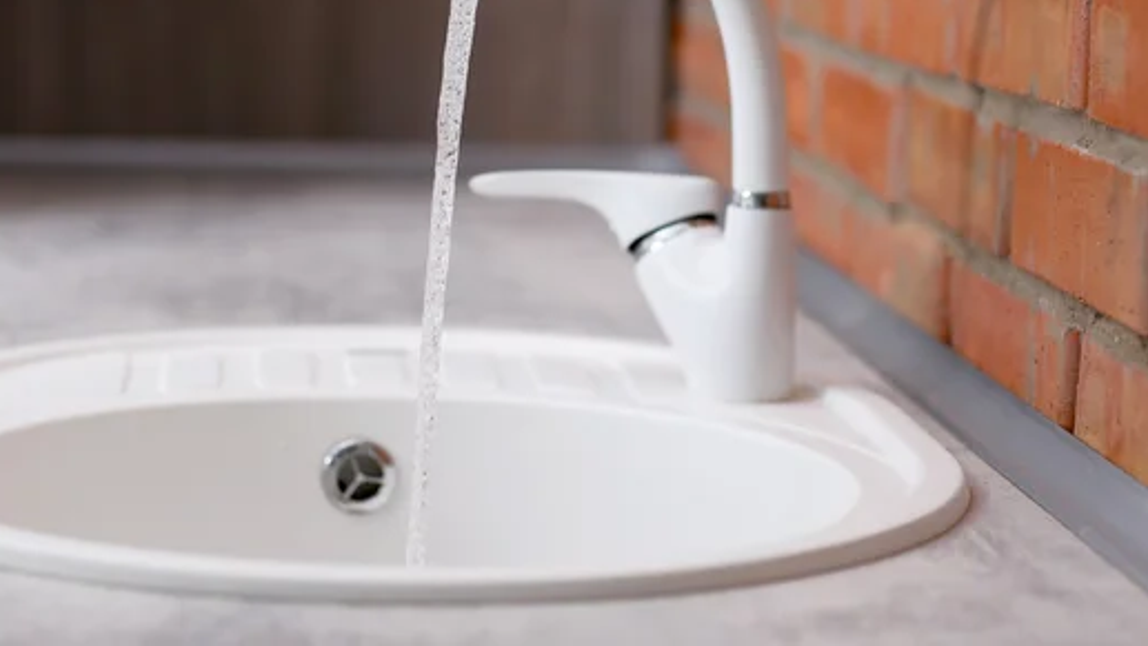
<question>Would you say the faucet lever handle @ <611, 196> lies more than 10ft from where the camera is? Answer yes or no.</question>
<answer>No</answer>
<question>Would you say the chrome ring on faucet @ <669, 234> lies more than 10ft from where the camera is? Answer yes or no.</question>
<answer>No</answer>
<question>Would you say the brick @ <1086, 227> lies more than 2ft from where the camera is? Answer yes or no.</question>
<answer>Yes</answer>
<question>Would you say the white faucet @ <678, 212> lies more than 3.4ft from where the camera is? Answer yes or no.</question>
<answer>Yes</answer>
